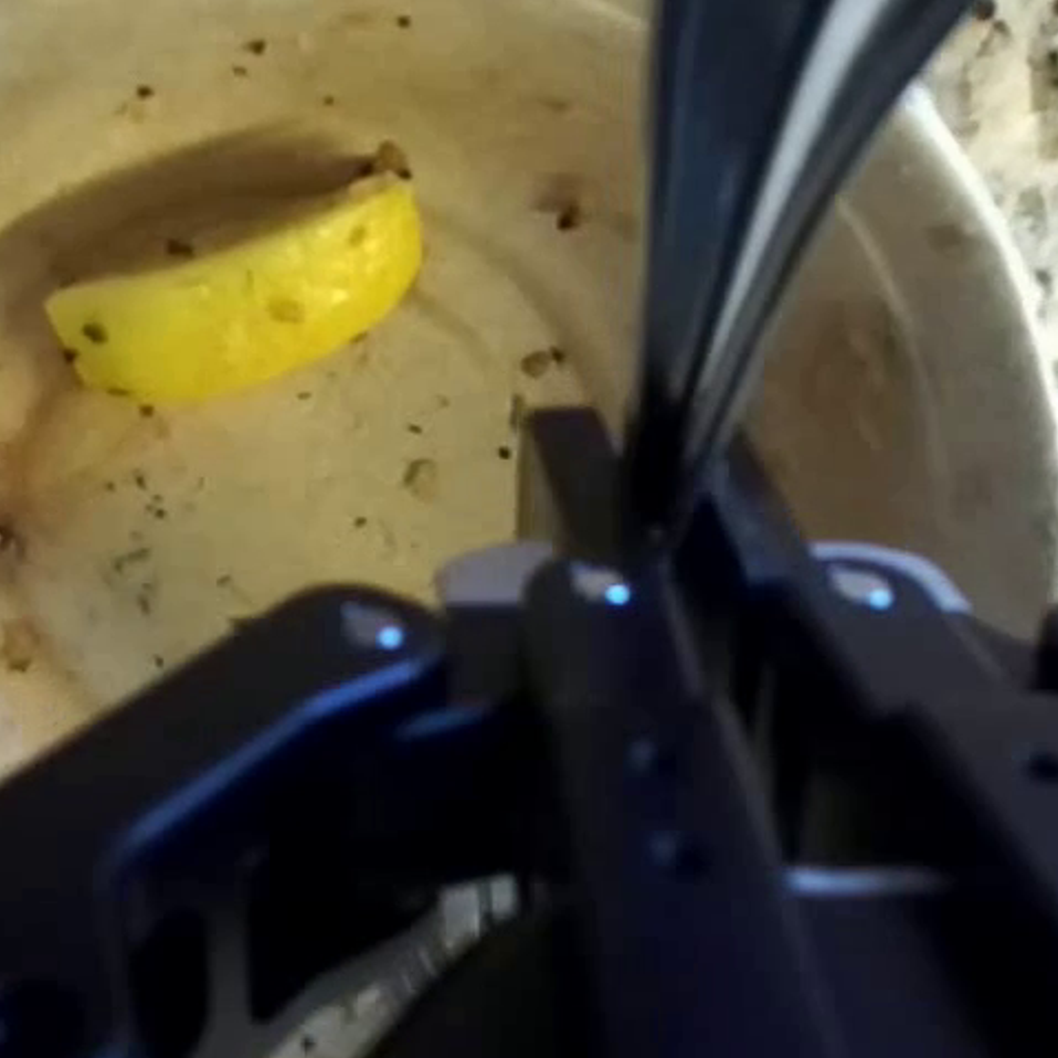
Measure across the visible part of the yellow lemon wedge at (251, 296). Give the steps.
Real span ≈ 5.6 cm
Opposite edges: (76, 373), (420, 224)
Span in the image = √((420 - 76)² + (373 - 224)²) = 375 px
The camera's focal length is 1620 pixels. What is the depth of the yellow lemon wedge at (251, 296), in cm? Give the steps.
Depth = focal length · real span / span in the image = 1620 · 5.6 / 375 = 24.2 cm
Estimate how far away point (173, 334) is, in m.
0.234
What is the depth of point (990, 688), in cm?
10.7
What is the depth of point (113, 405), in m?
0.252
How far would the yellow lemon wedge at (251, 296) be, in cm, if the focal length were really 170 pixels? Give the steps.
Depth = focal length · real span / span in the image = 170 · 5.6 / 375 = 2.5 cm
